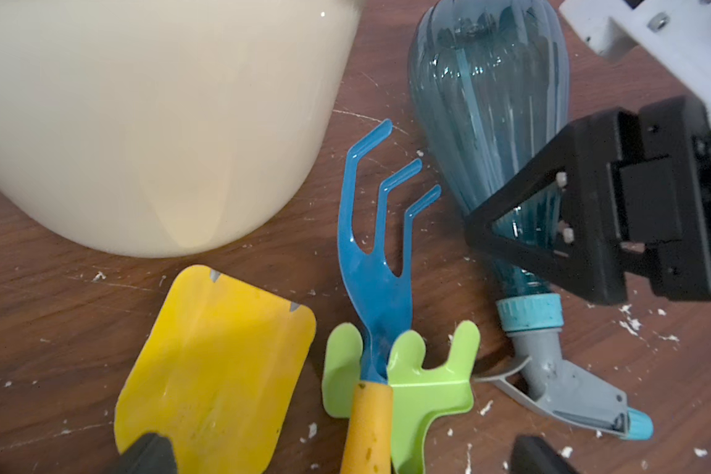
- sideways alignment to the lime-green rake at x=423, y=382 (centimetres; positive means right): +4.0
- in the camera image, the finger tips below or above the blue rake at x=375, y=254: below
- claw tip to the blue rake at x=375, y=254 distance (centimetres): 12.0
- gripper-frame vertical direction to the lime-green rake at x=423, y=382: down
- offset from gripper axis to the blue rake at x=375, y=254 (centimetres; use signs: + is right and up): [+2.0, -2.9]
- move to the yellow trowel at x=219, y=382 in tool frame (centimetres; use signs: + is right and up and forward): [-5.3, -6.4, +7.1]
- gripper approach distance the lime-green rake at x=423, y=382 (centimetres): 7.4
